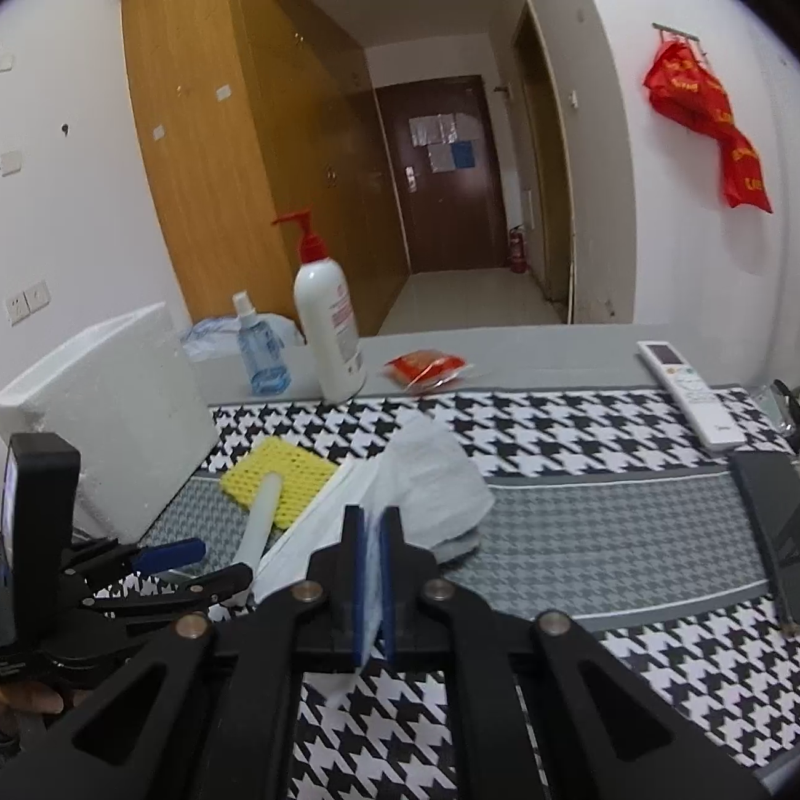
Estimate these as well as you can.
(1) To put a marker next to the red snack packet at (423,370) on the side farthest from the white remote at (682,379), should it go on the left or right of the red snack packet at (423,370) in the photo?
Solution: left
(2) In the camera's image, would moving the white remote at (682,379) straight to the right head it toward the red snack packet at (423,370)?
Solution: no
